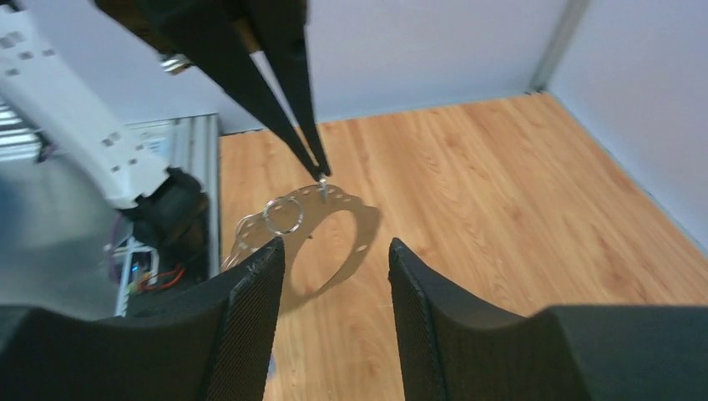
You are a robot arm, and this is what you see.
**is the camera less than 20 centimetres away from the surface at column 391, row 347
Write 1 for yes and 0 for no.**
0

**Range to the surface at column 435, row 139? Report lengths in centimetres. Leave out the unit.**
69.0

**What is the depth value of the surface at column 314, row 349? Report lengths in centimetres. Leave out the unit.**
44.3

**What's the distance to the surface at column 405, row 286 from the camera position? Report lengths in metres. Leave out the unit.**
0.102

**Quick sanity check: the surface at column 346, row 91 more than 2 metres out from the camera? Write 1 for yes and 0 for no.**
0

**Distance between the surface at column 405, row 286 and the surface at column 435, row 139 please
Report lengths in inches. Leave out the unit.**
24.5

